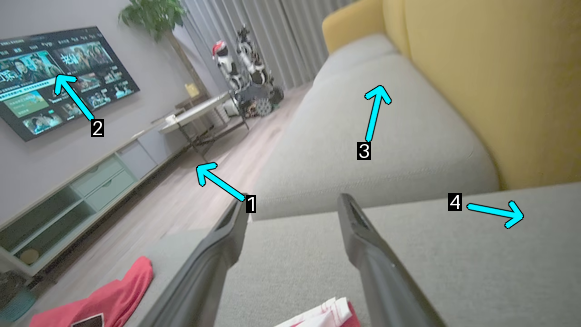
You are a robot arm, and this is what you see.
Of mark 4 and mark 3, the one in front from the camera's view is mark 4.
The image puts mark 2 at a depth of 183 cm.
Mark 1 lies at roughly 215 cm from the camera.
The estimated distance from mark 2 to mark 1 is 141 cm.
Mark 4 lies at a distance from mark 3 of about 68 cm.
